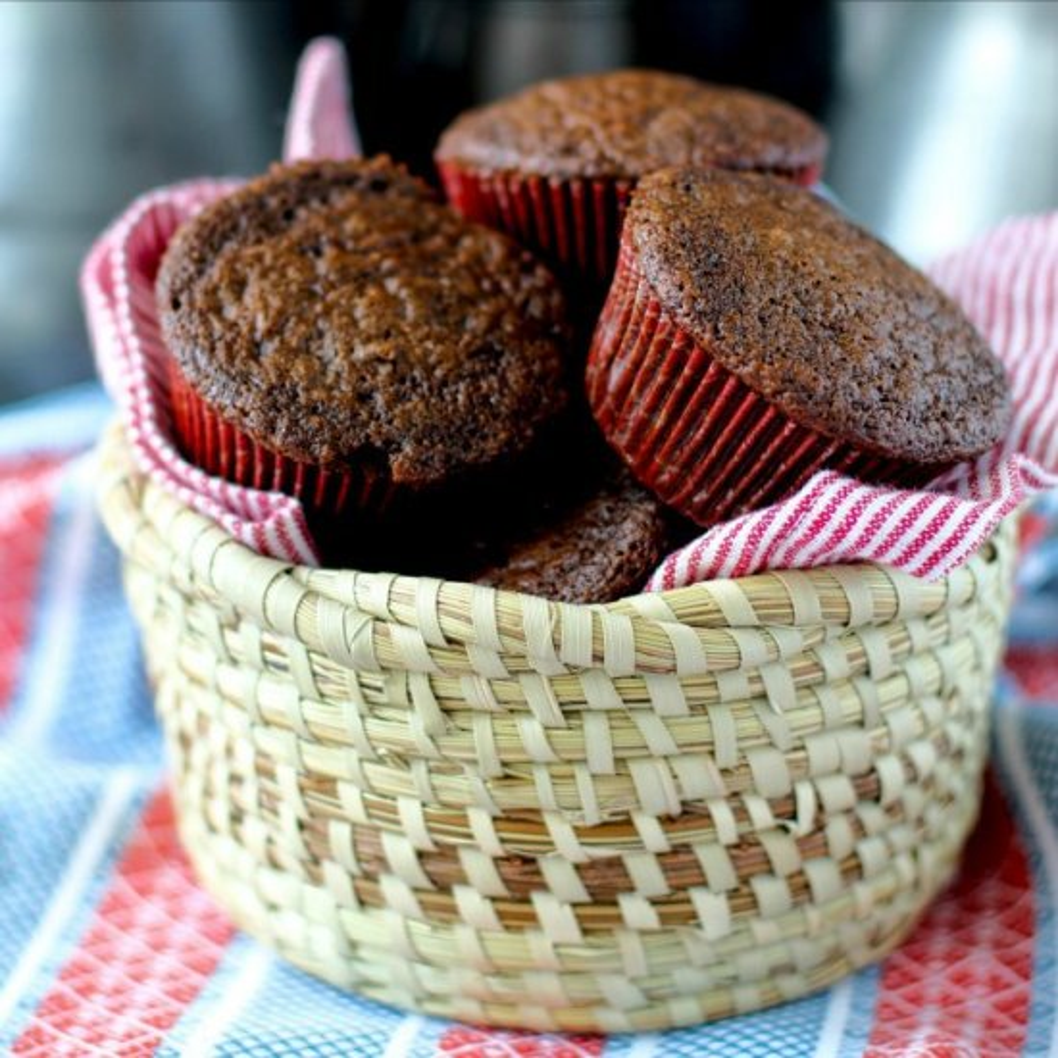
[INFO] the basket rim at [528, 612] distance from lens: 0.328 metres
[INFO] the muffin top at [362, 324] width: 0.075 metres
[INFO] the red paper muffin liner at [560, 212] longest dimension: 0.071 metres
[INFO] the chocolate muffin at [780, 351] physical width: 0.071 metres
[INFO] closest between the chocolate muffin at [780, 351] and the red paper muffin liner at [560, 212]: the chocolate muffin
